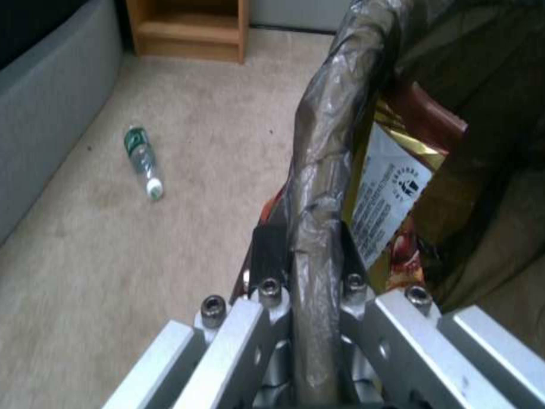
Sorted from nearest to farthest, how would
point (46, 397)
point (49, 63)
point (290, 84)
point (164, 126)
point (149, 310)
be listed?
point (46, 397) → point (149, 310) → point (49, 63) → point (164, 126) → point (290, 84)

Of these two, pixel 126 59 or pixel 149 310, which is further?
pixel 126 59

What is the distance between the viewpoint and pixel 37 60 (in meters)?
0.629

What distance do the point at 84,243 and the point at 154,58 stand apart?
72.7 centimetres

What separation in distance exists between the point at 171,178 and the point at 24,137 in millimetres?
299

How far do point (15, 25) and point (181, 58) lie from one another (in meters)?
0.629

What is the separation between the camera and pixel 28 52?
0.618 m

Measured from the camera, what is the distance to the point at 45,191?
667 mm

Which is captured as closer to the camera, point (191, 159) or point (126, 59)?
point (191, 159)

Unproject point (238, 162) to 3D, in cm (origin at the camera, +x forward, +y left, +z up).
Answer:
(79.5, 8.9, 8.4)

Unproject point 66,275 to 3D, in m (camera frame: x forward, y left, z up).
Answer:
(0.550, 0.386, -0.100)

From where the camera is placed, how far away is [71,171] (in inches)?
28.19

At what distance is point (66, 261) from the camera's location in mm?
567

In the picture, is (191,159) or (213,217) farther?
(191,159)

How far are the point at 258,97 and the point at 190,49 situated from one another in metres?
0.370

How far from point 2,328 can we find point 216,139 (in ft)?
1.817

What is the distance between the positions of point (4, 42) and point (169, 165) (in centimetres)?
35.6

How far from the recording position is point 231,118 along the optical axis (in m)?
0.923

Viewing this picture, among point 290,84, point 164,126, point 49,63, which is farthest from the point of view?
point 290,84

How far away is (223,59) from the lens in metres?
1.180

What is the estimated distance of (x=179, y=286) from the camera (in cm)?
55.6

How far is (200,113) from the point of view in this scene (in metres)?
0.929

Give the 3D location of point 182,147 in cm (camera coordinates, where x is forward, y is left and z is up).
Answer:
(81.8, 24.8, 11.8)
